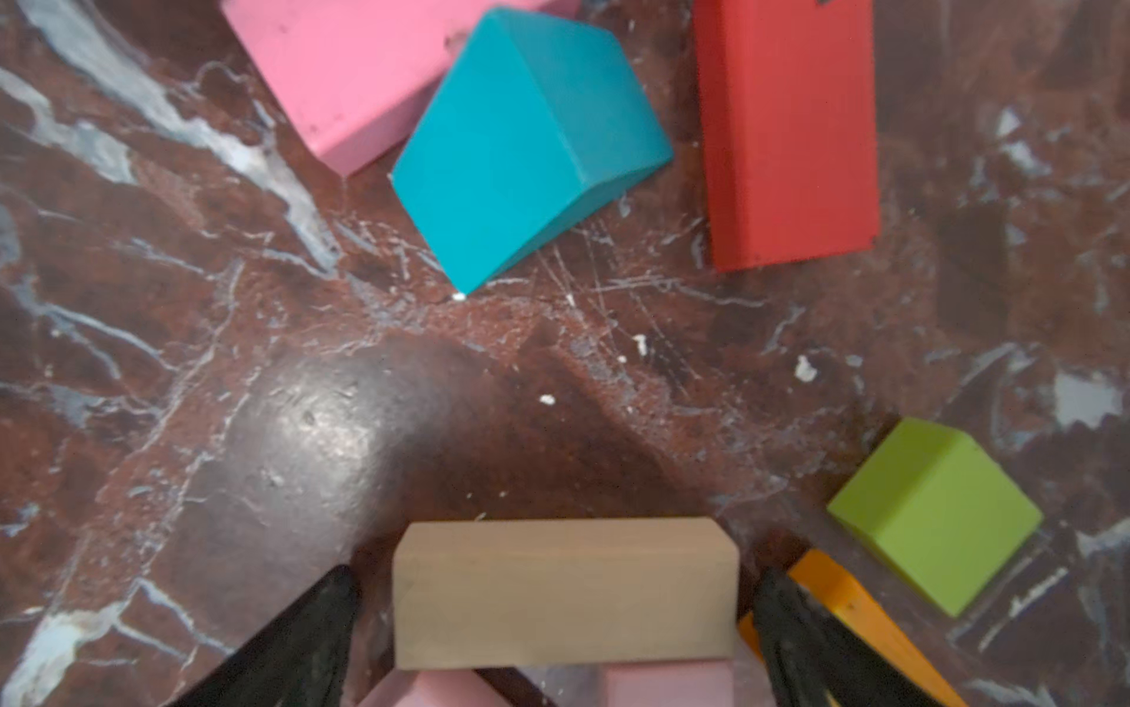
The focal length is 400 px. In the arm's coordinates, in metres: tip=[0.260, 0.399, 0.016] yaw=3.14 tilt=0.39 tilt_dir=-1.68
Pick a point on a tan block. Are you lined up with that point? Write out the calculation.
Tan block: pixel (561, 593)
Going straight down, the gripper lands at: (546, 584)
Offset right in the picture ≈ 0.003 m
Offset up in the picture ≈ 0.003 m
Picture right, in the arm's axes = (cos(yaw), sin(yaw)) = (cos(3.14), sin(3.14)) = (-1.000, 0.002)
Picture up, in the arm's axes = (-sin(yaw), cos(yaw)) = (-0.002, -1.000)
Move = offset right · picture right + offset up · picture up = 0.003 · (-1.000, 0.002) + 0.003 · (-0.002, -1.000) = (-0.003, -0.003) m
Target = tip + move = (0.260, 0.399) + (-0.003, -0.003) = (0.257, 0.396) m
Length of the move = √((-0.003)² + (-0.003)²) = 0.004 m
Lined up (within 0.02 m)? 0.004 < 0.02, so yes
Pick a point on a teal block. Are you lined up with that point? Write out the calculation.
Teal block: pixel (526, 140)
Going straight down, the gripper lands at: (546, 584)
Offset right in the picture ≈ -0.004 m
Offset up in the picture ≈ 0.086 m
Picture right, in the arm's axes = (cos(yaw), sin(yaw)) = (cos(3.14), sin(3.14)) = (-1.000, 0.002)
Picture up, in the arm's axes = (-sin(yaw), cos(yaw)) = (-0.002, -1.000)
Move = offset right · picture right + offset up · picture up = -0.004 · (-1.000, 0.002) + 0.086 · (-0.002, -1.000) = (0.004, -0.086) m
Target = tip + move = (0.260, 0.399) + (0.004, -0.086) = (0.264, 0.313) m
Length of the move = √(0.004² + (-0.086)²) = 0.086 m
Lined up (within 0.02 m)? 0.086 ≥ 0.02, so no
